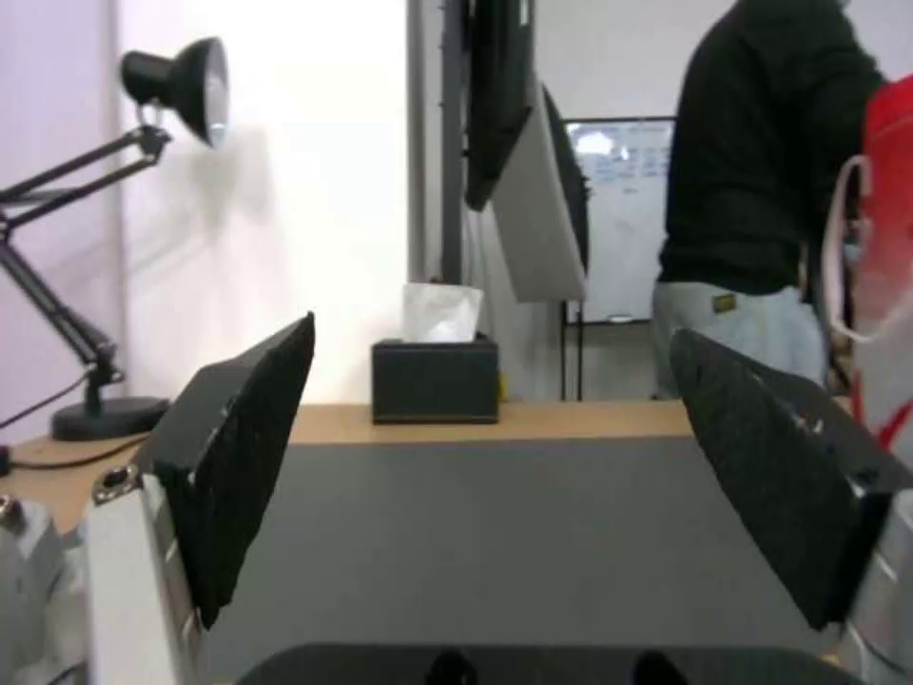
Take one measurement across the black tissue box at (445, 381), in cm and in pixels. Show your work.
Physical span ≈ 19.5 cm
Edge pixels: (372, 381), (498, 381)
Span in pixels = 498 - 372 = 126 px
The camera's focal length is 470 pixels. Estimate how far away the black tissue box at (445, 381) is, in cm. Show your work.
Distance from the camera = focal length × physical span / span in pixels = 470 × 19.5 / 126 = 72.7 cm
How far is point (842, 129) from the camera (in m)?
0.947
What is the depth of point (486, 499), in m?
0.435
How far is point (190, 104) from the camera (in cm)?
68.2
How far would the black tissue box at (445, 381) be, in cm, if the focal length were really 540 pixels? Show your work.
Distance from the camera = focal length × physical span / span in pixels = 540 × 19.5 / 126 = 83.6 cm
